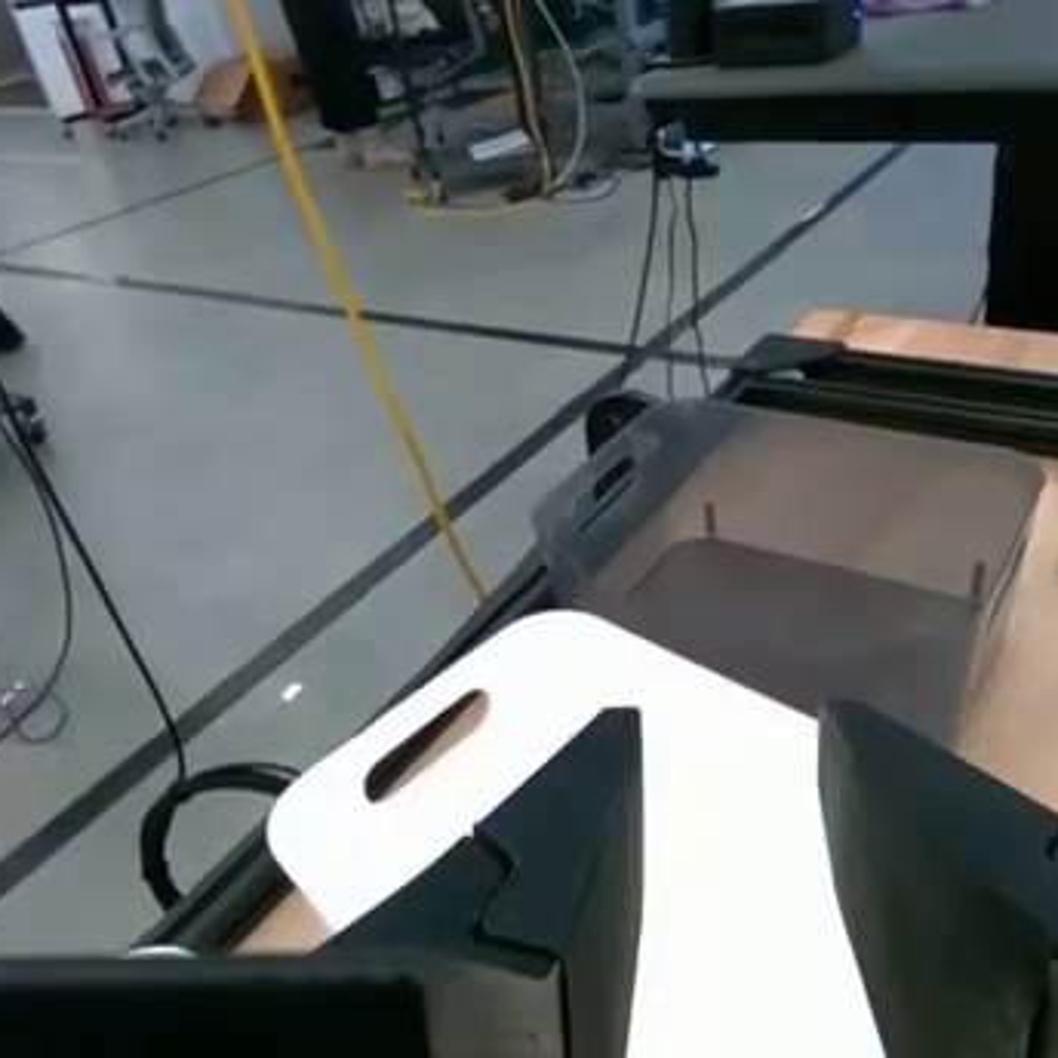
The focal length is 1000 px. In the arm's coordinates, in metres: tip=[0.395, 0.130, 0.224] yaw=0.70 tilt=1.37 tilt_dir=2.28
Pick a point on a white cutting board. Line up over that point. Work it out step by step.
White cutting board: at (558, 708)
Where the gripper would land: below the picture
Gap right in the picture ≈ -0.053 m
Gap up in the picture ≈ 0.218 m
Picture right, in the arm's axes = (cos(yaw), sin(yaw)) = (cos(0.70), sin(0.70)) = (0.765, 0.644)
Picture up, in the arm's axes = (-sin(yaw), cos(yaw)) = (-0.644, 0.765)
Move = gap right × picture right + gap up × picture up = -0.053 × (0.765, 0.644) + 0.218 × (-0.644, 0.765) = (-0.181, 0.133) m
New position = tip + move = (0.395, 0.130) + (-0.181, 0.133) = (0.214, 0.263) m
Distance to move = √((-0.181)² + 0.133²) = 0.225 m
Already lined up (within 0.02 m)? 0.225 ≥ 0.02, so no
